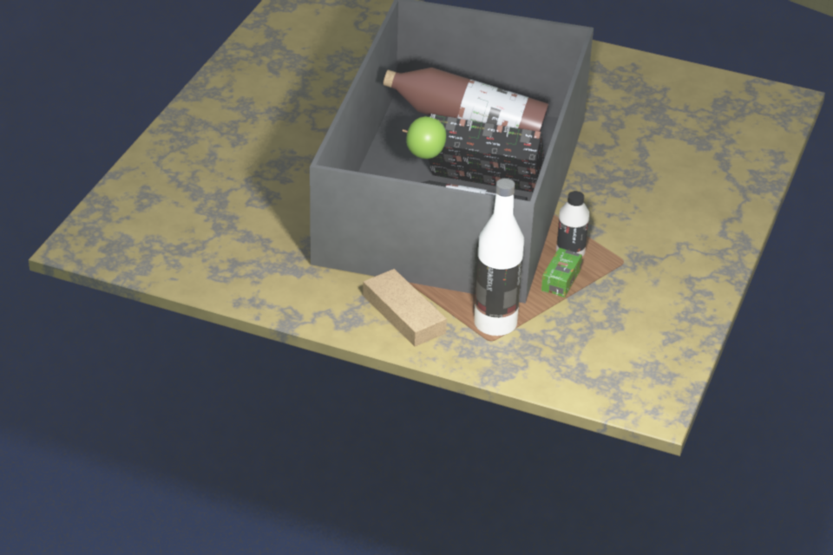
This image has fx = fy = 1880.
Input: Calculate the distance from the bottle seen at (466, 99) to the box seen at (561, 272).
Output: The distance is about 0.40m.
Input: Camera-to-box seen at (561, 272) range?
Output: Approximately 3.37m.
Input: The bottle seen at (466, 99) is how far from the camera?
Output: Estimated at 3.54m.
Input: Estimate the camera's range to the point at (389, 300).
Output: I'd say 3.31m.
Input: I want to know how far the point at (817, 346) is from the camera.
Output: About 4.58m from the camera.
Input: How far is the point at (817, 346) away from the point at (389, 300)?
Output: 1.64m or so.
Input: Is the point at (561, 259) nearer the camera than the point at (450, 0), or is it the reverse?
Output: Pretty sure it's the point at (561, 259).
